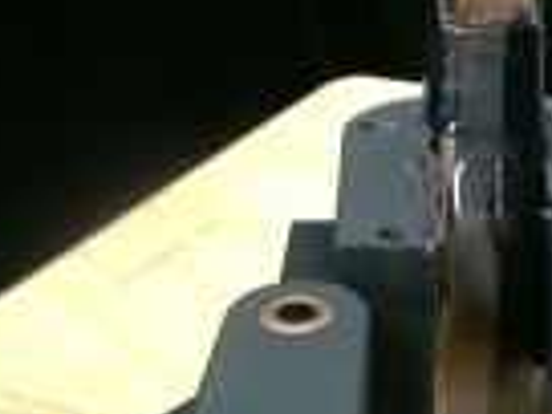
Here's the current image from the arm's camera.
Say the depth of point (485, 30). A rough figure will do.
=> about 9 centimetres
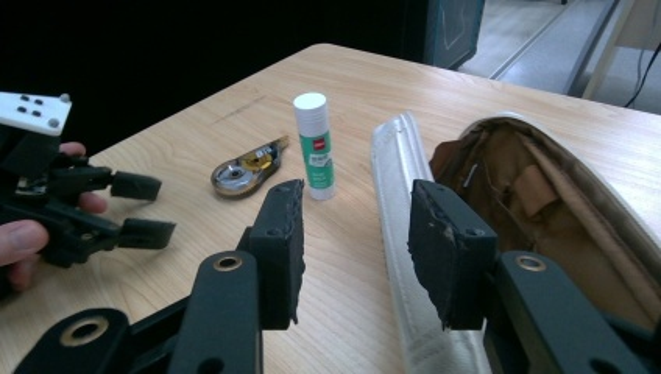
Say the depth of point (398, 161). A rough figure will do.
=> about 18 centimetres
